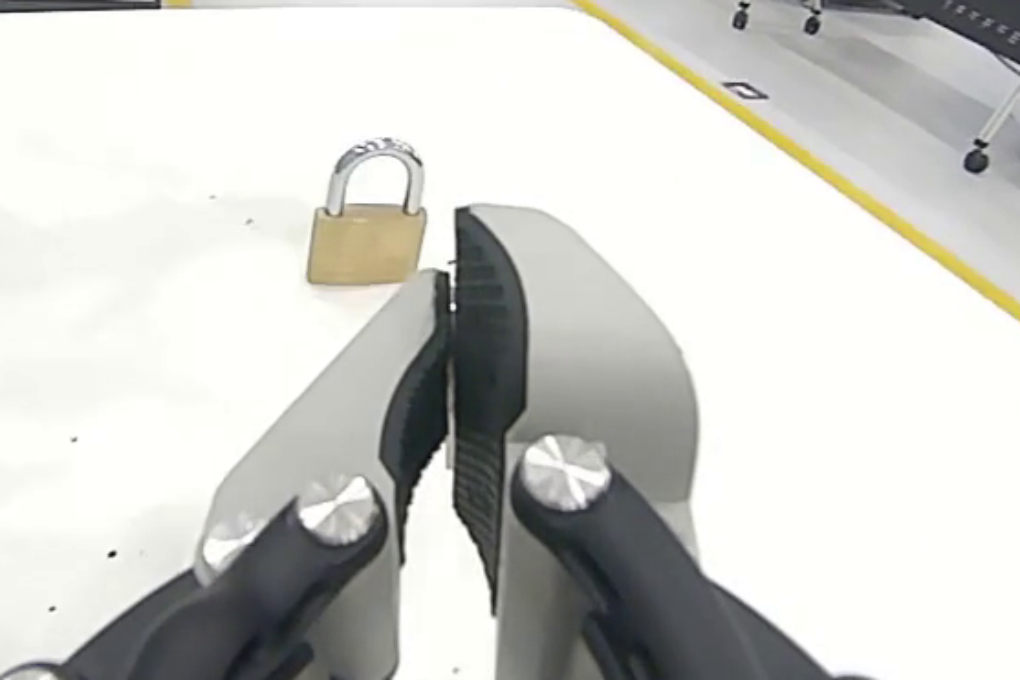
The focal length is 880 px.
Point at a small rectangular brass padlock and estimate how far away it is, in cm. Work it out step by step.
Location: (354, 241)
Opposite edges: (325, 207), (425, 221)
Span in pixels = sqrt((425 - 325)**2 + (221 - 207)**2) = 101 px
True span ~ 4.0 cm
Depth = focal length * true span / span in pixels = 880 * 4.0 / 101 = 34.9 cm
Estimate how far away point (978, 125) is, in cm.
295.3
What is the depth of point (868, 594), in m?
0.27
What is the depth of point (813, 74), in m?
3.02
